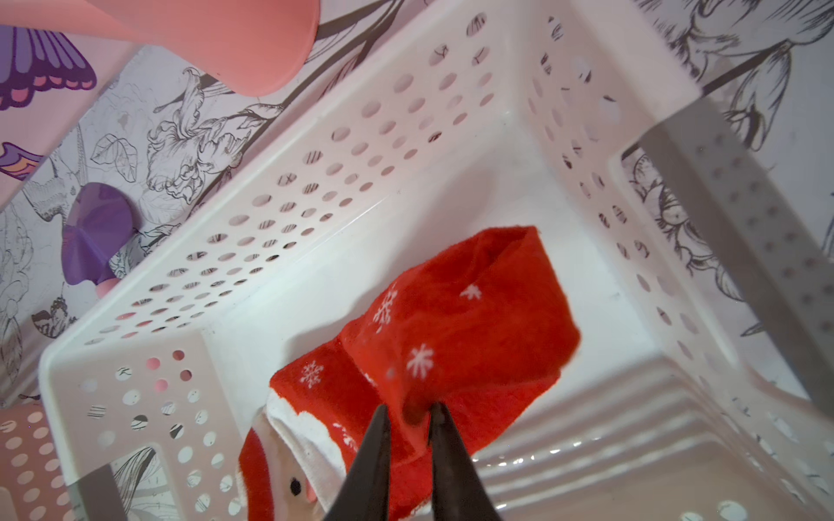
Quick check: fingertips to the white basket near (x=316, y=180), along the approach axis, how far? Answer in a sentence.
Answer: Along where the gripper points, the separation between its tips and the white basket near (x=316, y=180) is 0.074 m.
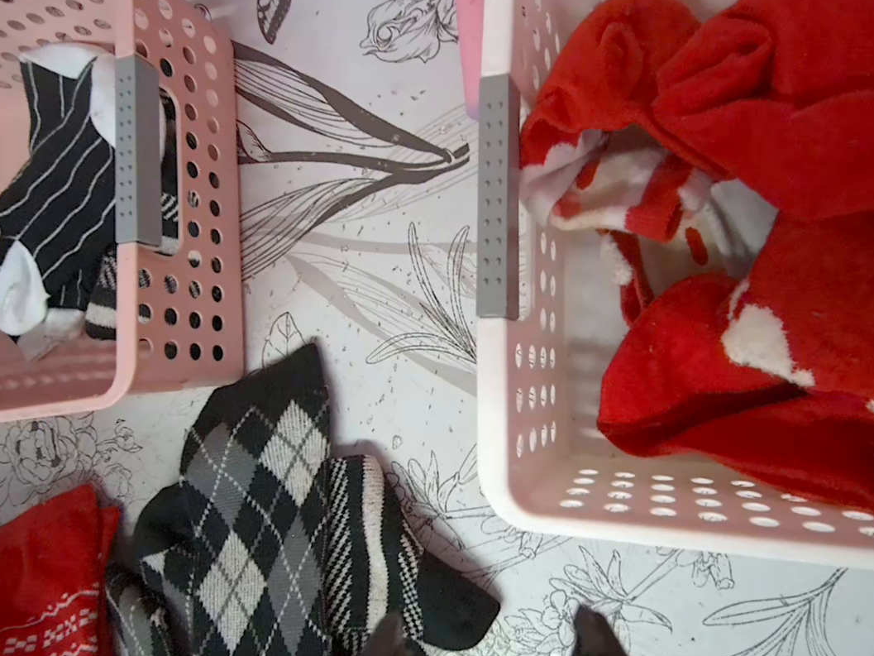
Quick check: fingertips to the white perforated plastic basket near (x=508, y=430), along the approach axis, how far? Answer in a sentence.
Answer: Along where the gripper points, the separation between its tips and the white perforated plastic basket near (x=508, y=430) is 0.088 m.
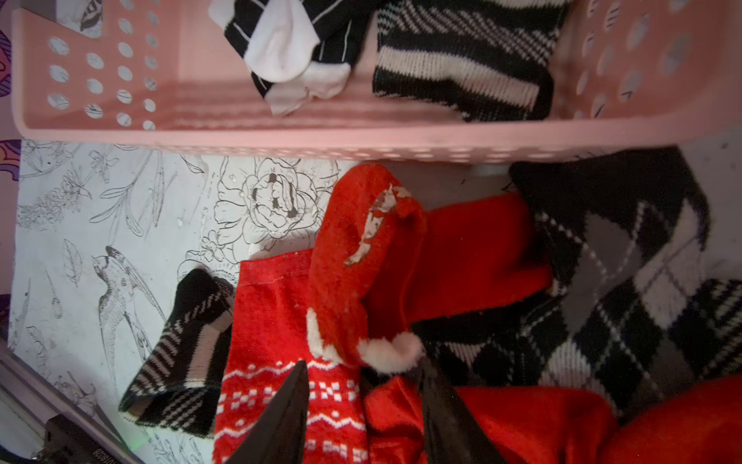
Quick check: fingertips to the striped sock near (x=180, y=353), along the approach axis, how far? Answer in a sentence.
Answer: Along where the gripper points, the separation between its tips and the striped sock near (x=180, y=353) is 0.048 m.
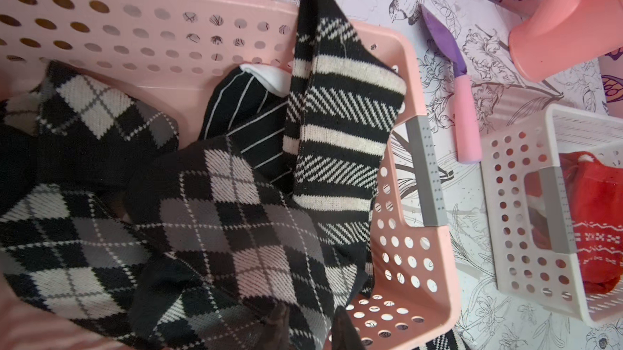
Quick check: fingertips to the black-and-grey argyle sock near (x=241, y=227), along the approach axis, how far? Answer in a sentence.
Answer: Along where the gripper points, the separation between its tips and the black-and-grey argyle sock near (x=241, y=227) is 0.061 m.
